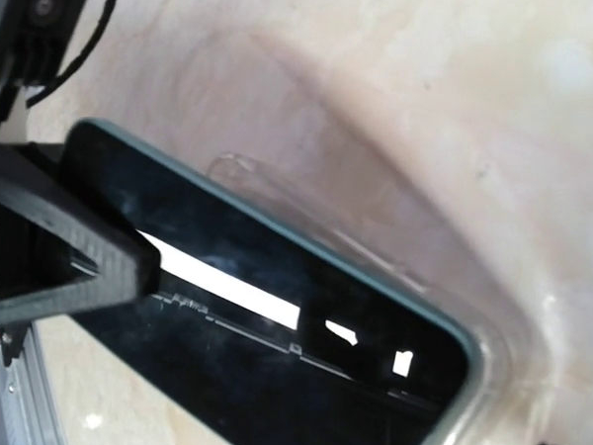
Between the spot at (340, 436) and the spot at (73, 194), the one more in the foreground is the spot at (340, 436).
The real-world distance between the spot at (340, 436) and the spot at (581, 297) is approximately 0.072 metres.
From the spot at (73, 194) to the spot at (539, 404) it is 0.153 metres.
